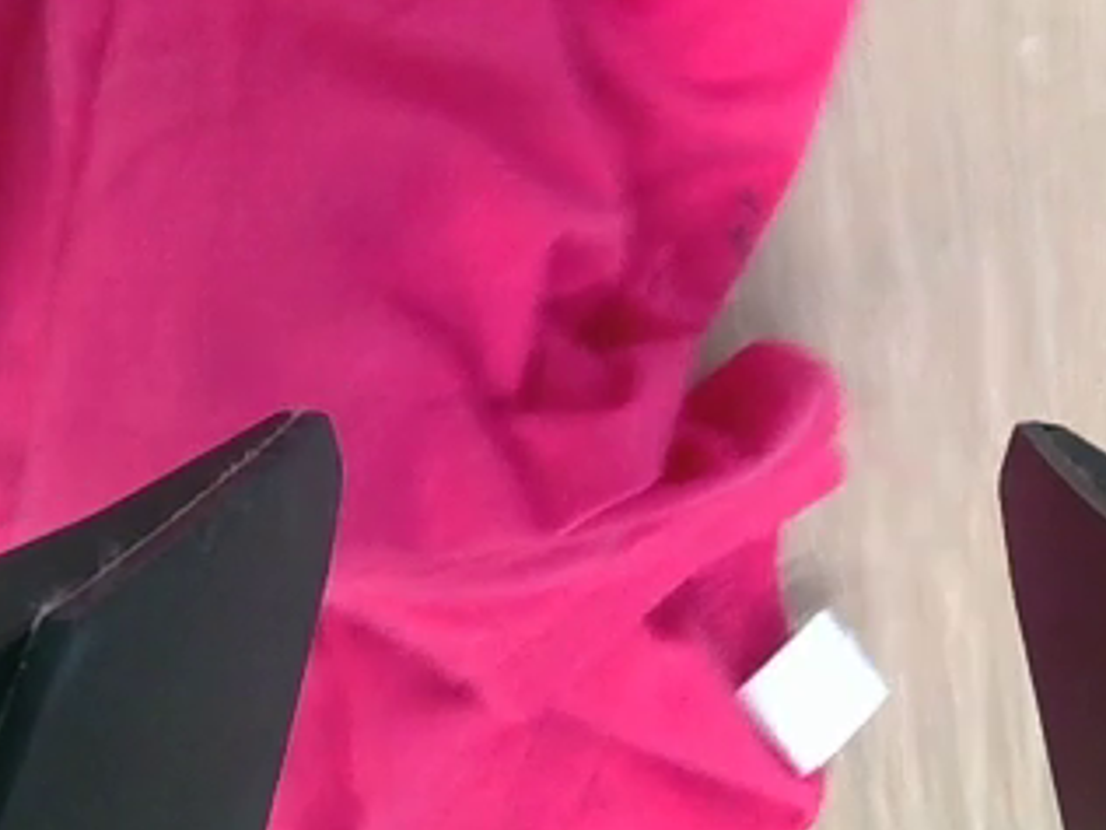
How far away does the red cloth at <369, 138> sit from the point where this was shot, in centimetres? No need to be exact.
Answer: Around 21 cm
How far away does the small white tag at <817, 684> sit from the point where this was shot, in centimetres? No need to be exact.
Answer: Around 32 cm
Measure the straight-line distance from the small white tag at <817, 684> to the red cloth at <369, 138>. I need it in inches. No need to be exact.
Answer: Around 7 in
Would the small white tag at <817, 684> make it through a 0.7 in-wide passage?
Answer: No
